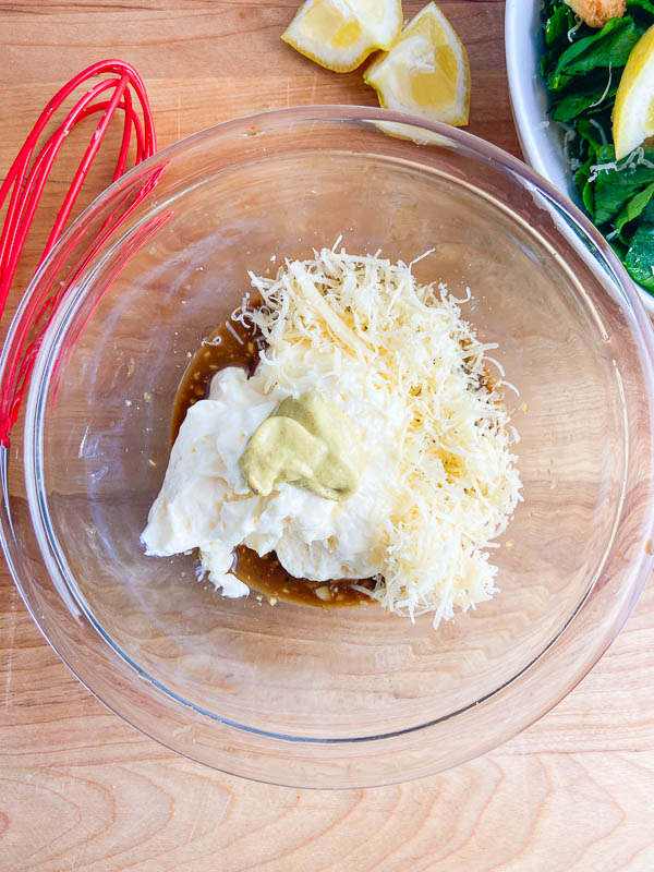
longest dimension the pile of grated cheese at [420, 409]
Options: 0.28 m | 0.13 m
0.13 m
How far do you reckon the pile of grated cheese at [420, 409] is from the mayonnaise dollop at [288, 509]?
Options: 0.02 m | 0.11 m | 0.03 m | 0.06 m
0.06 m
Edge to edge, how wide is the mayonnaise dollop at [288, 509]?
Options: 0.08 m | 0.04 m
0.08 m
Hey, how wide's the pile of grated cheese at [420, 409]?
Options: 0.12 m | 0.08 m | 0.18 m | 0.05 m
0.08 m
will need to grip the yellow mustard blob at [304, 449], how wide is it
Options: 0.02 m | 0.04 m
0.04 m
